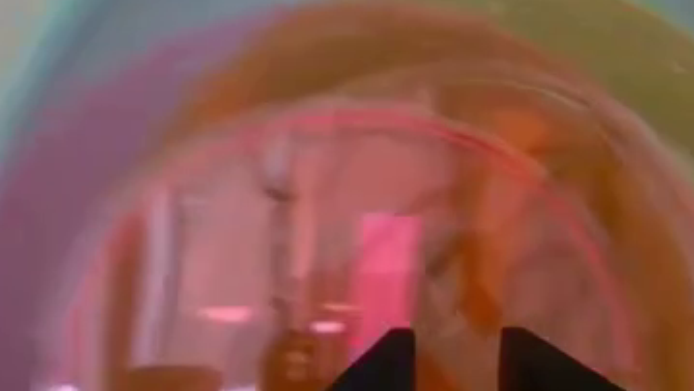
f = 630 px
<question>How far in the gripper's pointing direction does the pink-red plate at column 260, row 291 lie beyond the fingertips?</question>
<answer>0.03 meters</answer>
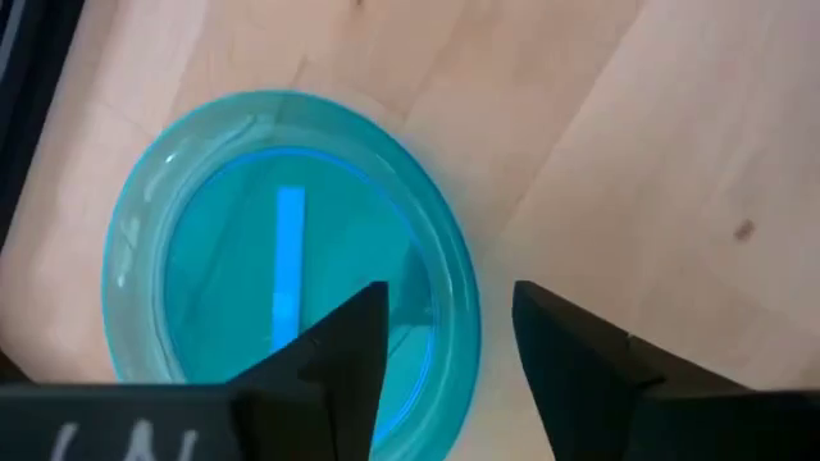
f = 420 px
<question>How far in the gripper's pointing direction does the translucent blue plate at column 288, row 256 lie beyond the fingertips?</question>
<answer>0.04 meters</answer>
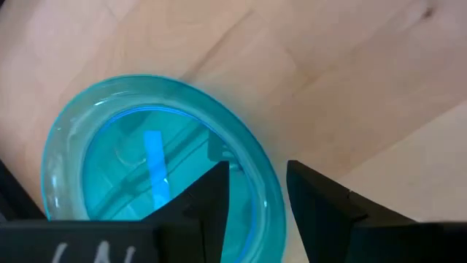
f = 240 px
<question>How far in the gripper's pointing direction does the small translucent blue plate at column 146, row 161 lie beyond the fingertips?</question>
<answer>0.03 meters</answer>
